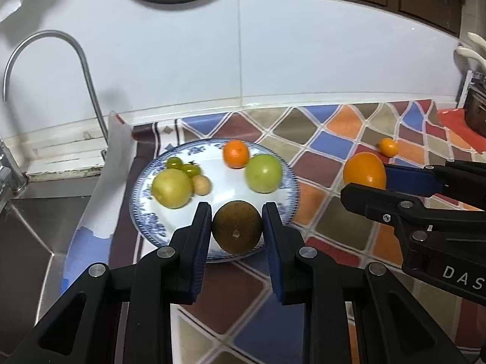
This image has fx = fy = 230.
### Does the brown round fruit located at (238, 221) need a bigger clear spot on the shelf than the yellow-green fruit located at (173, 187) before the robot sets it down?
No.

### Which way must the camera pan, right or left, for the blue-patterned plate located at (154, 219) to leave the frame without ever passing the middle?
Right.

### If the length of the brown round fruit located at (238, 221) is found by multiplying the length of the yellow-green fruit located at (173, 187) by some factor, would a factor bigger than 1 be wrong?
Yes.

